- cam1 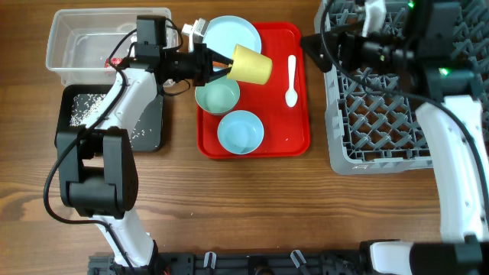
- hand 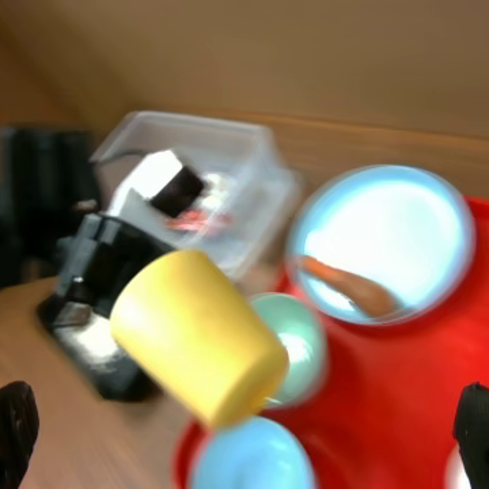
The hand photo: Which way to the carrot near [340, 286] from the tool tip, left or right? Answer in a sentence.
Relative to the end effector, the carrot near [340, 286] falls on the right.
